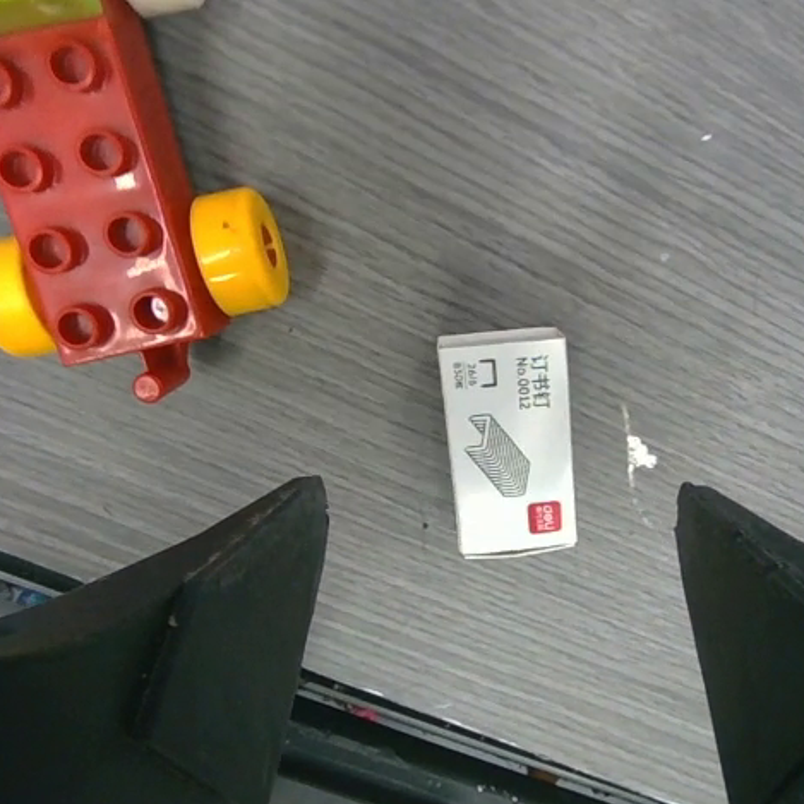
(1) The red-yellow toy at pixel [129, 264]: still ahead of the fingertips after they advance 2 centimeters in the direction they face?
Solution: Yes
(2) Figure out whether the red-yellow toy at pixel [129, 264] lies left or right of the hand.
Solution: For the red-yellow toy at pixel [129, 264], it's left.
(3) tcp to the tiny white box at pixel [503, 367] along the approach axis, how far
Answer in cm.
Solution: 3.9 centimeters more.
